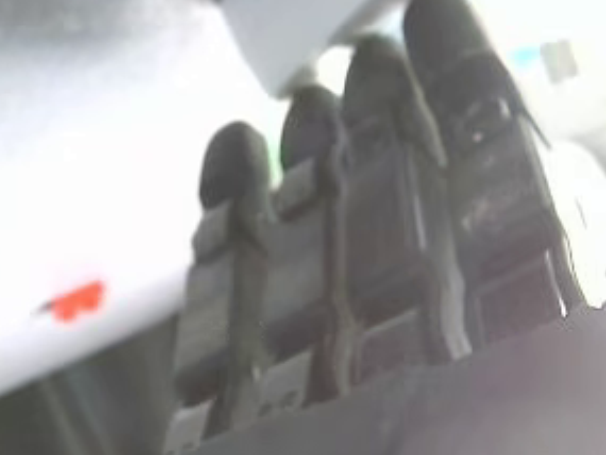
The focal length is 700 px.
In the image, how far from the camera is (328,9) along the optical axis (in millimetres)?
166

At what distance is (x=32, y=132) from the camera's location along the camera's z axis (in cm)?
20.4

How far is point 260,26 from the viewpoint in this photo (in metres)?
0.182

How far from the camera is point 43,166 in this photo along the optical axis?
0.230 meters

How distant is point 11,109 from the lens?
185 mm

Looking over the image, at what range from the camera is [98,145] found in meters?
0.240

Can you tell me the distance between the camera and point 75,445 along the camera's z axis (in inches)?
28.88

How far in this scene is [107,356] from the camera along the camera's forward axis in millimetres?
762

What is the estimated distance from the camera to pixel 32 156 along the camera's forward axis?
21.8cm
